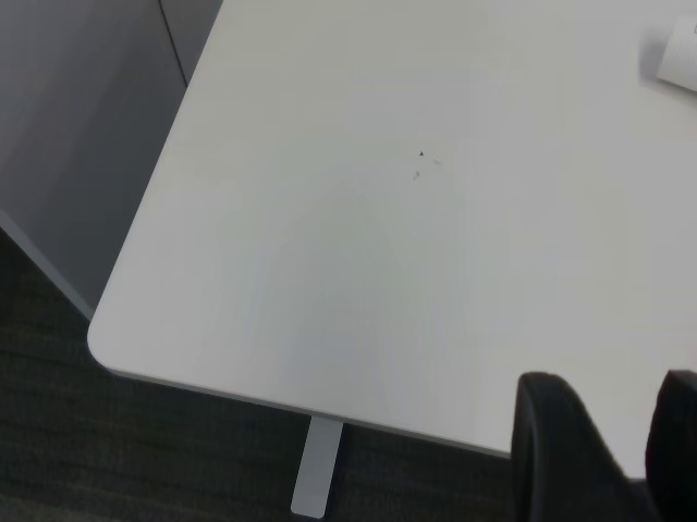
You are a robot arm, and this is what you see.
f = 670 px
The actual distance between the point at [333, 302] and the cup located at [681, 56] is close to 0.37 meters.
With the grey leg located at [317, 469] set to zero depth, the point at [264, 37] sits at -0.64 meters.
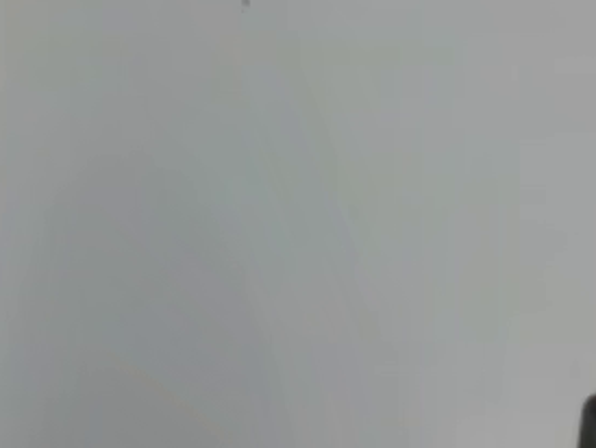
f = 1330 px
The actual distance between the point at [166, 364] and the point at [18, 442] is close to 0.06 meters.
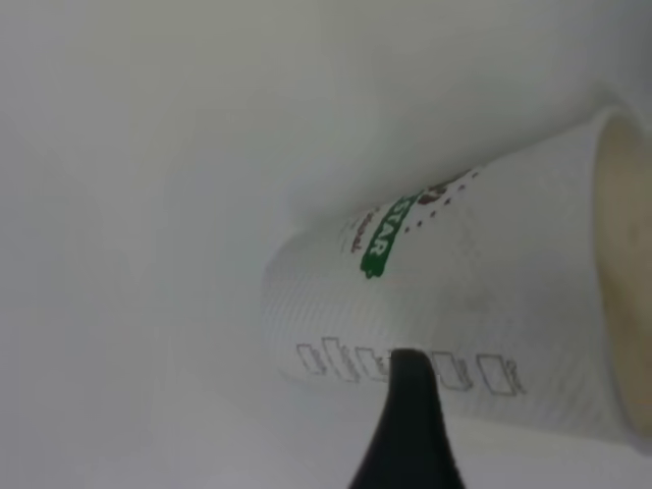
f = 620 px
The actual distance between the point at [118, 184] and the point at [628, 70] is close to 0.25 meters.
